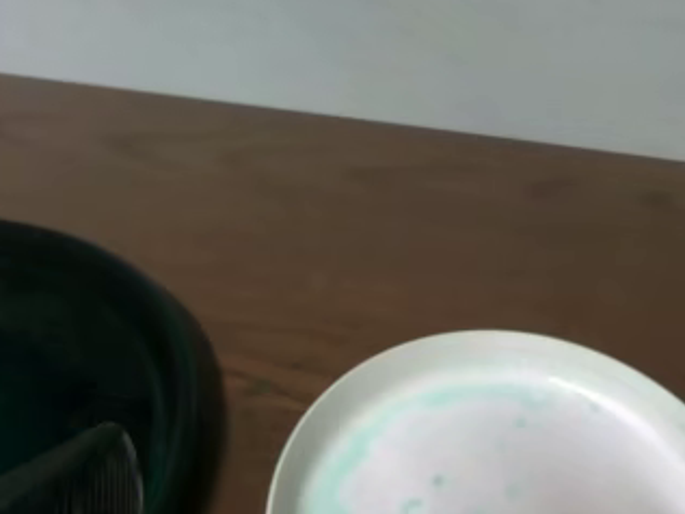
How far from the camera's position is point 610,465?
0.28m

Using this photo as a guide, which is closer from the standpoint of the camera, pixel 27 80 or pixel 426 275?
pixel 426 275

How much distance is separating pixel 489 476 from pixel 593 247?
8.62 inches

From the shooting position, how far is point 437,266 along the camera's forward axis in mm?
433

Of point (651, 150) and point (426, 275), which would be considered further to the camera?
point (651, 150)

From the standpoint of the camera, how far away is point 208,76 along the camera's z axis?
650mm

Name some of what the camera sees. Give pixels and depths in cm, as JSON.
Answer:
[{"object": "plate", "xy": [521, 476], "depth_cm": 28.6}]

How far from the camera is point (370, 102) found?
61.8 centimetres

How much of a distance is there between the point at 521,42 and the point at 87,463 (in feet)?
1.74

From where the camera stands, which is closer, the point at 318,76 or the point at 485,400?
the point at 485,400

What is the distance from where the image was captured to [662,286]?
0.41 metres

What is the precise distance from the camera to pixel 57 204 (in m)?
0.50

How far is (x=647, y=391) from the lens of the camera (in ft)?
0.97

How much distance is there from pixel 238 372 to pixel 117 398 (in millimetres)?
54

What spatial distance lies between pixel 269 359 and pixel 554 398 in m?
0.14

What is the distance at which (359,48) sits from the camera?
0.60 m

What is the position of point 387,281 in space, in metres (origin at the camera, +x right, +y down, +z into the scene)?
(0.028, 0.015, 0.420)

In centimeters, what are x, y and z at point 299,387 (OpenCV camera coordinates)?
(-1.9, 6.3, 34.9)
